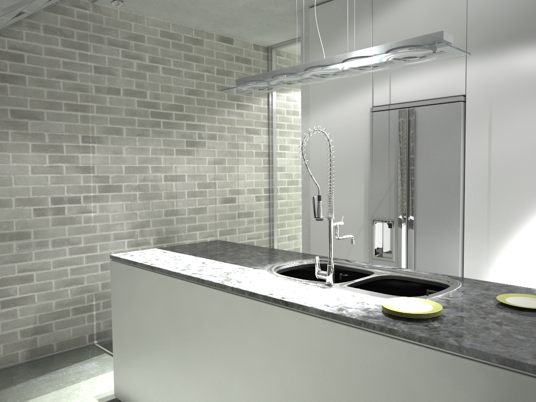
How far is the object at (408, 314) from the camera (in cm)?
171.7
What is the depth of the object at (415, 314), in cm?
171.7
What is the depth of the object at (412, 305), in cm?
171.6
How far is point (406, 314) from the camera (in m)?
1.708
